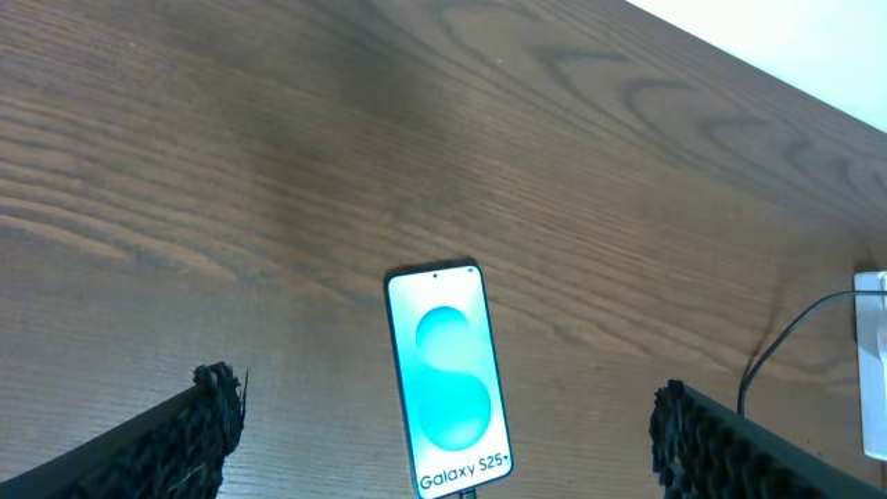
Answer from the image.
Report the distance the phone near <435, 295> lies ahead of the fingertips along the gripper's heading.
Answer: Something like 20.7 centimetres.
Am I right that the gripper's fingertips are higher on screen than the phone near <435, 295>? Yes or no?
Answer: No.
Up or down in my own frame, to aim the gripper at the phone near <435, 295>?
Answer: It's down.
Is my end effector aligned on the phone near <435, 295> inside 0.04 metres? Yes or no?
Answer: no
